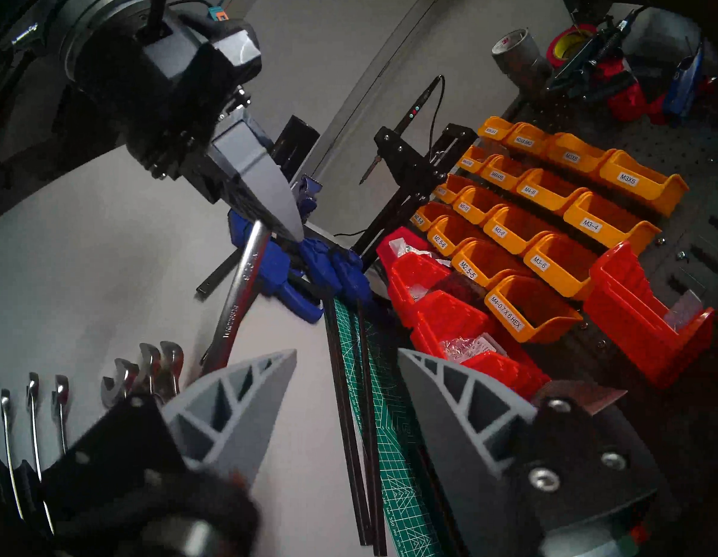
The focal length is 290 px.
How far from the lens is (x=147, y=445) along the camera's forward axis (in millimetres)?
55

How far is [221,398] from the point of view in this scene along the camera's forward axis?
0.279 feet

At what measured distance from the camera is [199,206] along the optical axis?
1.488ft

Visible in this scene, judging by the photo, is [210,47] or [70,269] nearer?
[210,47]

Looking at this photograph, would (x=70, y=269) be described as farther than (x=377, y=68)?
No

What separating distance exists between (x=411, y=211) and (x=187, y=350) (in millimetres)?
445

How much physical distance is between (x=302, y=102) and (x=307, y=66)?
0.770 feet

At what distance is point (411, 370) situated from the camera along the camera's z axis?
0.10 meters

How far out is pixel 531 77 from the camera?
1.645 feet

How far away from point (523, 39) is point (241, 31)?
0.60 meters

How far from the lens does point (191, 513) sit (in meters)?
0.04

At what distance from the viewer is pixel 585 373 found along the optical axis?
1.105ft

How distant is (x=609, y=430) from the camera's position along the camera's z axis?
0.29m

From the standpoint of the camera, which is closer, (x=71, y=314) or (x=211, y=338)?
(x=71, y=314)

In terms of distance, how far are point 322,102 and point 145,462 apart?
2.27 metres

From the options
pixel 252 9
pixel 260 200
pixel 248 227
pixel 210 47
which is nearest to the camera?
pixel 210 47

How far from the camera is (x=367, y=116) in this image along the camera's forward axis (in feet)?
6.62

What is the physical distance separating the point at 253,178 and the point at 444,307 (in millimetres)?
276

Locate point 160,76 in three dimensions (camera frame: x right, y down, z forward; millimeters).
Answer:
(-97, -99, 119)

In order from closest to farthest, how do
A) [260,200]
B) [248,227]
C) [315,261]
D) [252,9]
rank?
1. [260,200]
2. [248,227]
3. [315,261]
4. [252,9]

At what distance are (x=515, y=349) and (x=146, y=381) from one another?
1.328ft

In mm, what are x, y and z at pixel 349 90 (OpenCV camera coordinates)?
(-63, -1312, 1918)

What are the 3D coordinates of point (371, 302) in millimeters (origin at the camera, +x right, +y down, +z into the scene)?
(22, 41, 501)
